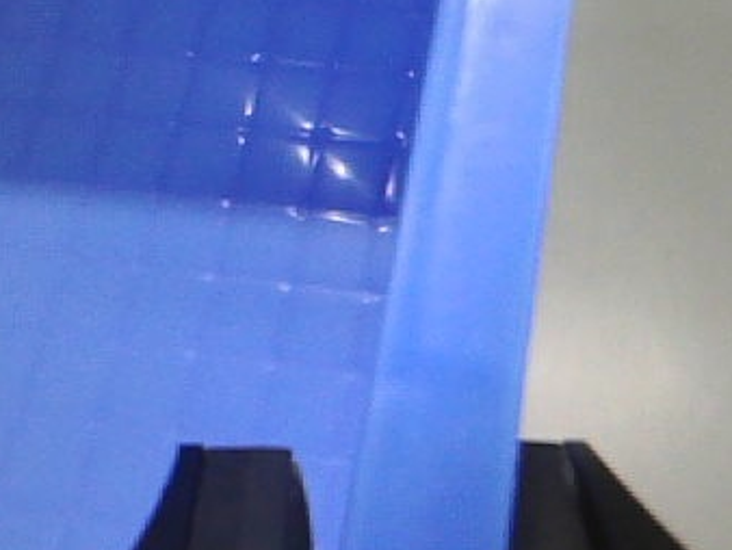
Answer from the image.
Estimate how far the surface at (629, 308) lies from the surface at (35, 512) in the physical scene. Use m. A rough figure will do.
About 0.98 meters apart.
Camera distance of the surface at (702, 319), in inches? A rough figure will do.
46 inches or so.
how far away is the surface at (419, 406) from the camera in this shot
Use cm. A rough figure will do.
11 centimeters.
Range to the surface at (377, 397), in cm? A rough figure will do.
Depth: 12 centimeters.
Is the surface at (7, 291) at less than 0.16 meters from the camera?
No.
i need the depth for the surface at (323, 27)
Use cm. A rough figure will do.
That's 31 centimeters.
